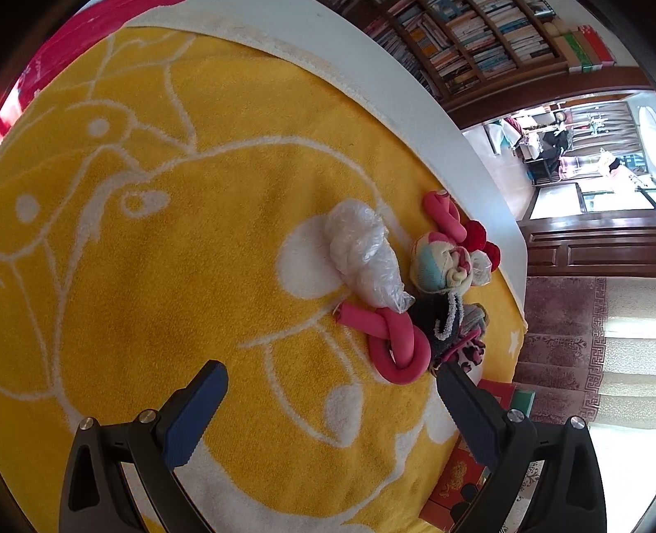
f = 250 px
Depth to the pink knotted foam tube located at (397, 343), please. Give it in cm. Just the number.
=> 16.3
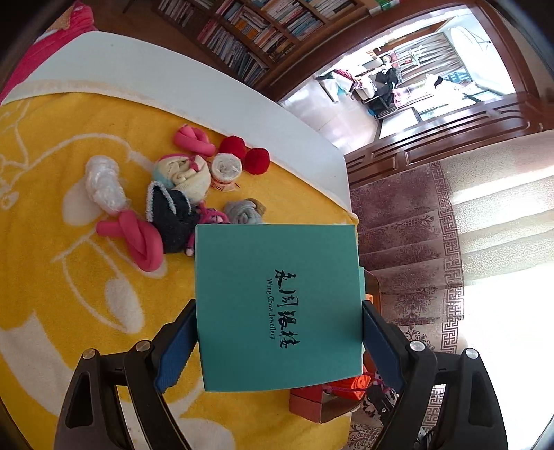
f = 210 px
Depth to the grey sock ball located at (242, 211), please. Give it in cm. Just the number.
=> 24.9
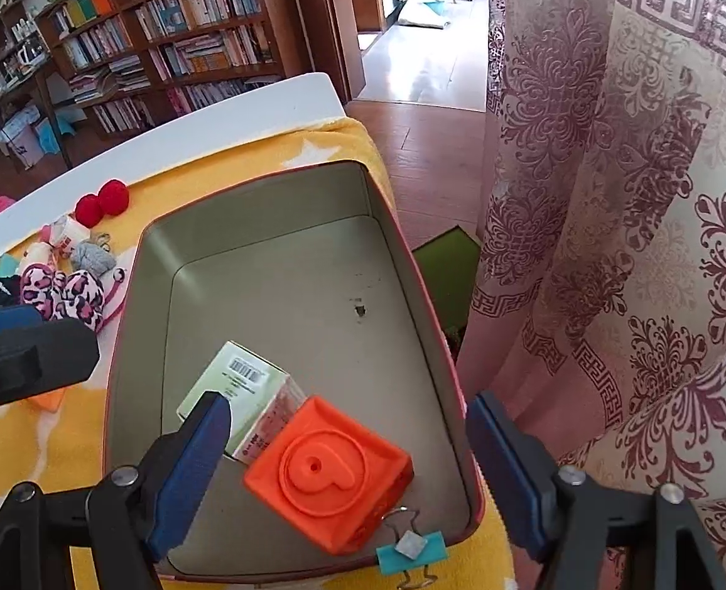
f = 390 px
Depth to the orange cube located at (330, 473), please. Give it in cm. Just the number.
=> 14.3
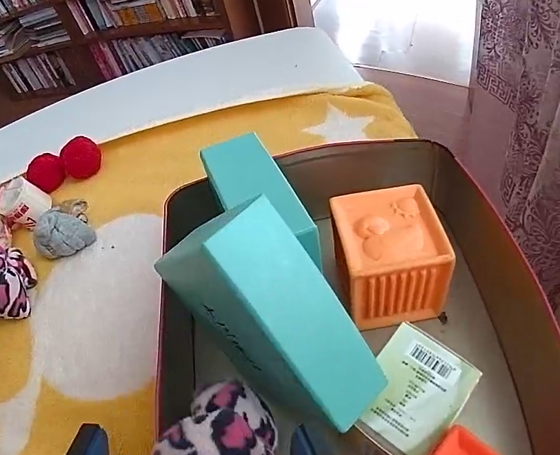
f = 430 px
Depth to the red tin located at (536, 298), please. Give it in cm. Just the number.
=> 17.0
